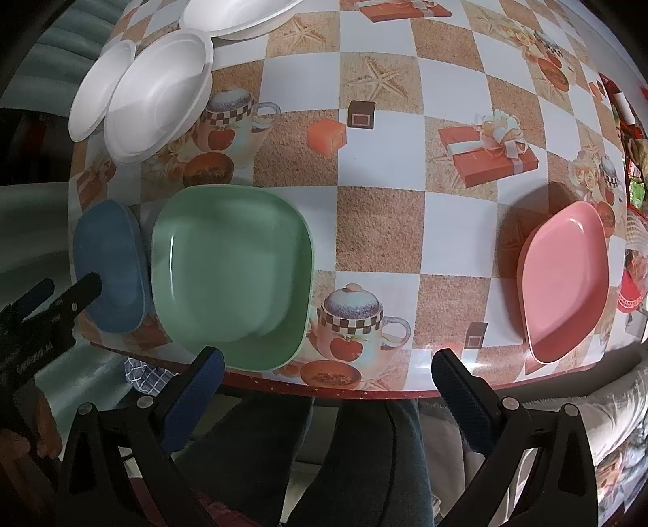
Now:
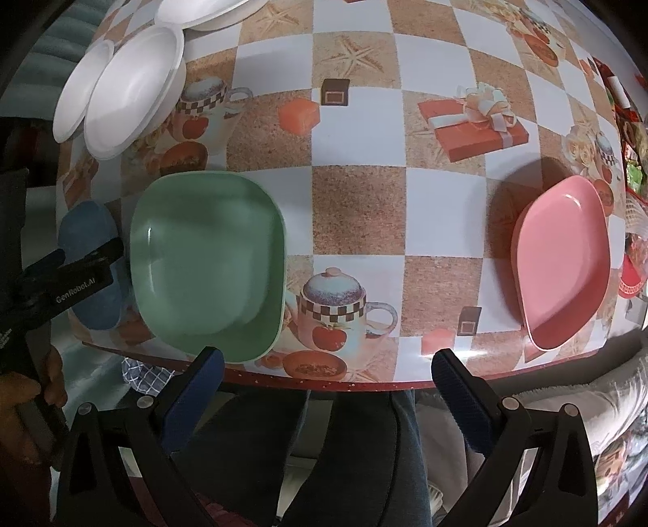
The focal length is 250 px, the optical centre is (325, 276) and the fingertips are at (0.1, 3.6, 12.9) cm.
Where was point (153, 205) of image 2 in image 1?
[177, 214]
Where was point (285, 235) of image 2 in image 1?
[310, 252]
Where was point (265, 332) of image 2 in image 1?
[287, 342]
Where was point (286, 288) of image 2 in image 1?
[310, 302]
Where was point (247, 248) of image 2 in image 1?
[270, 262]
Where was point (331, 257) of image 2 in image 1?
[352, 274]
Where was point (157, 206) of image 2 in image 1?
[181, 215]
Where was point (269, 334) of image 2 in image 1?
[291, 345]
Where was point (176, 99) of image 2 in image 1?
[202, 108]
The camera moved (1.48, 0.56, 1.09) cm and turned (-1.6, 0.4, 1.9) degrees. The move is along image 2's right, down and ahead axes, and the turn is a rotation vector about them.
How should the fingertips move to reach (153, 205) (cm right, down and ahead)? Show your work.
Match in image 1: (177, 214)
Lens distortion: too large to triangulate
Estimated depth ≈ 17.0 cm
Right of the camera ≈ -14.6 cm
Down from the camera ≈ -6.1 cm
Offset = (right, down, depth) − fingertips = (-14.6, -6.1, 17.0) − (0.1, 3.6, 12.9) = (-14.7, -9.7, 4.1) cm
If I closed now, would that point be between the fingertips? no
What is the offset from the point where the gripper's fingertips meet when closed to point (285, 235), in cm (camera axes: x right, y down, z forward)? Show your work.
Match in image 1: (310, 252)
Lens distortion: small
With the camera's turn undone = (310, 252) rotated by (1.6, -0.4, -1.9) degrees = (307, 245)
Parallax in x = 307 − 285 = 22 px
Pixels from centre = 307 − 325 = -18 px
Depth = (focal length × move right − pixels from centre × move ahead) / parallax = (250 × 1.48 − (-18) × 1.09) / 22 = (370 − (-19.62)) / 22 = 389.62 / 22 = 17.7 cm
Right of the camera = (x − centre x) × depth / focal length = (285 − 325) × 17.7 / 250 = -2.8 cm
Down from the camera = (y − centre y) × depth / focal length = (235 − 276) × 17.7 / 250 = -2.9 cm
Offset = (right, down, depth) − fingertips = (-2.8, -2.9, 17.7) − (0.1, 3.6, 12.9) = (-2.9, -6.5, 4.8) cm
If I closed now, would that point be between the fingertips? no
